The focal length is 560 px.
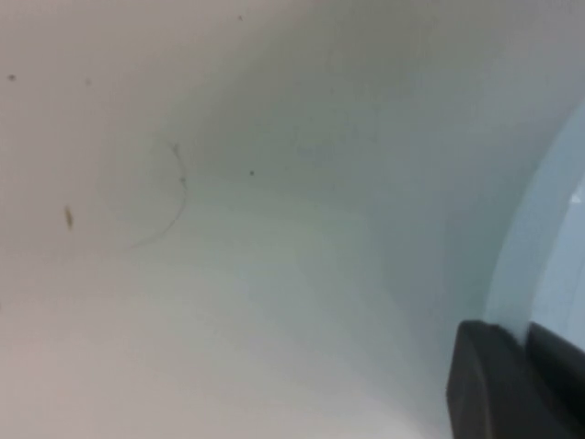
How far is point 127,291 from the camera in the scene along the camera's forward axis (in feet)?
0.59

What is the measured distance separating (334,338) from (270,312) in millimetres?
24

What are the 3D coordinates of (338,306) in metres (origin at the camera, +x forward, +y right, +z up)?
(0.190, 0.015, -0.029)

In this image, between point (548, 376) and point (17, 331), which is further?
point (17, 331)

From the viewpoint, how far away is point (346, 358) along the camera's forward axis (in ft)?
0.62

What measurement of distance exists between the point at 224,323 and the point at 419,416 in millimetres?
75

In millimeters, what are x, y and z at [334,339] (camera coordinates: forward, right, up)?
(190, 14, -41)

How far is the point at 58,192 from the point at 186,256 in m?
0.04

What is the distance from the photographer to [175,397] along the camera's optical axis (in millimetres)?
183

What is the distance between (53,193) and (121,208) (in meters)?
0.02

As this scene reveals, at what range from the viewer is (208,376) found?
184mm

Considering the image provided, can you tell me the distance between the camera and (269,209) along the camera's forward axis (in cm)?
18.5

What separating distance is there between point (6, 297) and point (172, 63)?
88 mm

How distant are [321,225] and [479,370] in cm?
9.7

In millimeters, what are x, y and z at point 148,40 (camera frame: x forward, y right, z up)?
(177, -45, 56)

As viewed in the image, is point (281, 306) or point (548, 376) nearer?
point (548, 376)

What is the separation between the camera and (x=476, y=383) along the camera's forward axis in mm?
99

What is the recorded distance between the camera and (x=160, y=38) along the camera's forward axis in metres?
0.18

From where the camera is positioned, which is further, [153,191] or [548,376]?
[153,191]

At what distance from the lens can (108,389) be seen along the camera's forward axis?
179 millimetres

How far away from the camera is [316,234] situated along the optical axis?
0.19 metres
